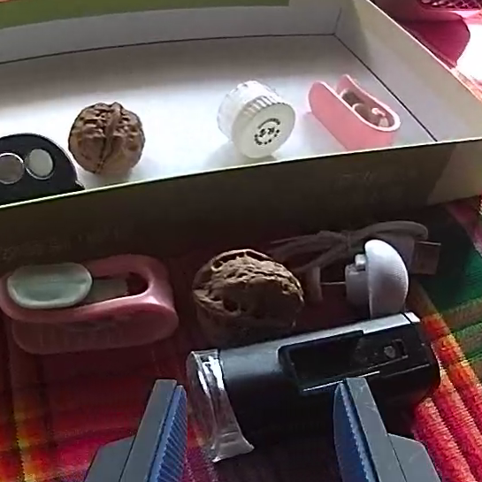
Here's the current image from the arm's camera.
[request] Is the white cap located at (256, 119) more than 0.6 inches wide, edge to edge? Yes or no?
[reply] yes
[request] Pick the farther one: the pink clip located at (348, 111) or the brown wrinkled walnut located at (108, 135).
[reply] pink clip
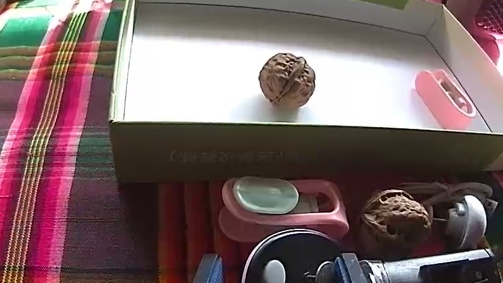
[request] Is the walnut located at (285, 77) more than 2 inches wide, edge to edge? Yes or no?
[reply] no
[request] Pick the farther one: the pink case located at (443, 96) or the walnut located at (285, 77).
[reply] pink case
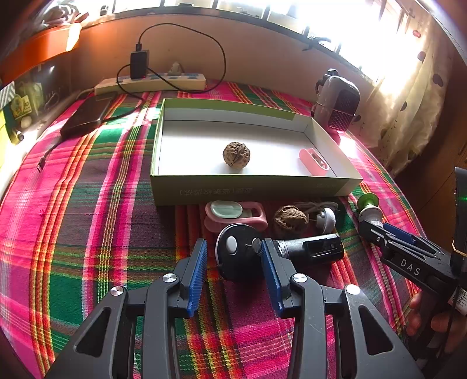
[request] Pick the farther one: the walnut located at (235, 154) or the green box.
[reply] walnut
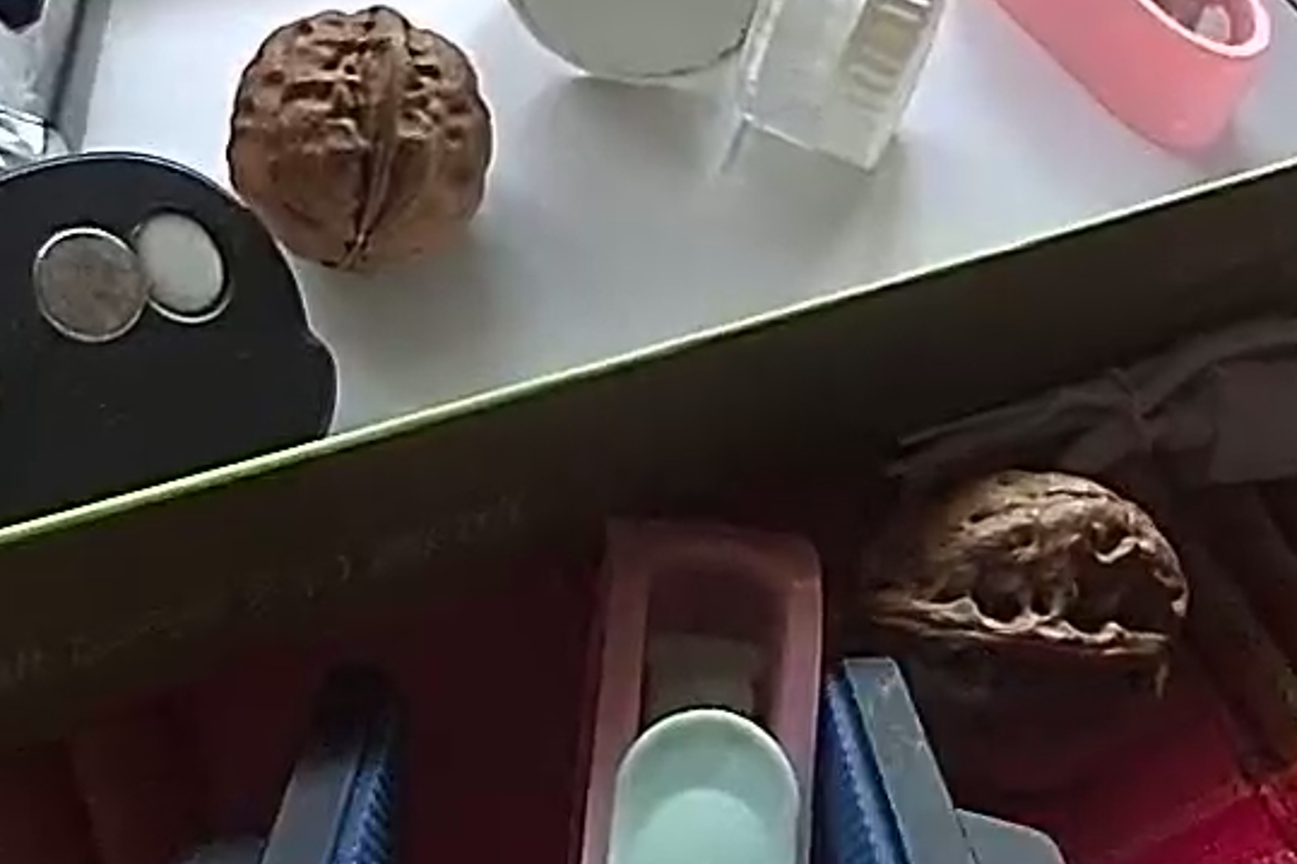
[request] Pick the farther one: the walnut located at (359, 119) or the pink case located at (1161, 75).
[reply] pink case
